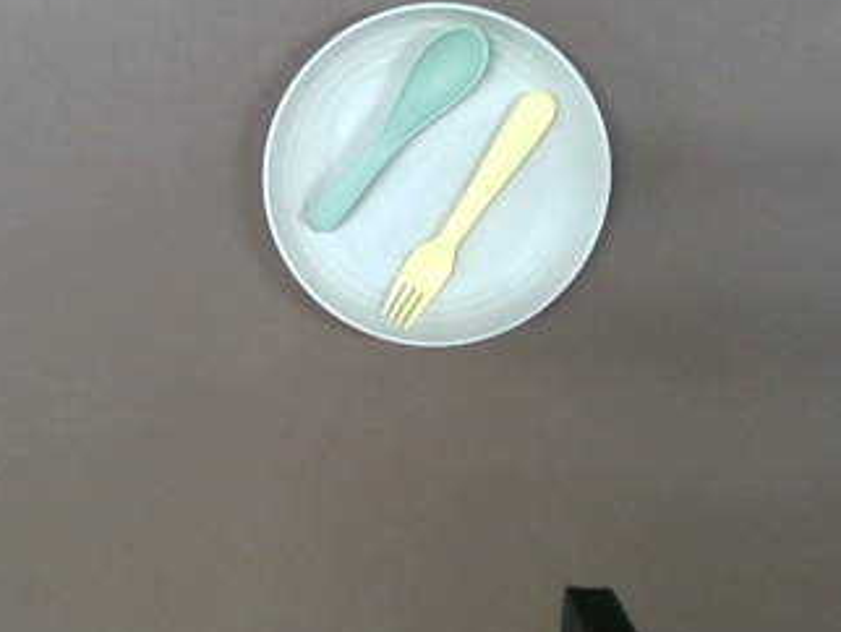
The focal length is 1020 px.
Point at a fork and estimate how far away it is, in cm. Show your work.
Position in the image: (471, 212)
Edge pixels: (392, 323), (546, 92)
Span in pixels = sqrt((546 - 392)^2 + (323 - 92)^2) = 278 px
Real span: about 16.3 cm
Distance = focal length * real span / span in pixels = 1020 * 16.3 / 278 = 59.8 cm
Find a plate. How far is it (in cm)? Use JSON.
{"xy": [555, 249], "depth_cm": 60.2}
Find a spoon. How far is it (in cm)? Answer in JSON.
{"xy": [393, 129], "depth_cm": 58.5}
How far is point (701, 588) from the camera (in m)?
0.660
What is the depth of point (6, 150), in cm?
61.1
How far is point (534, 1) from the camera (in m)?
0.583
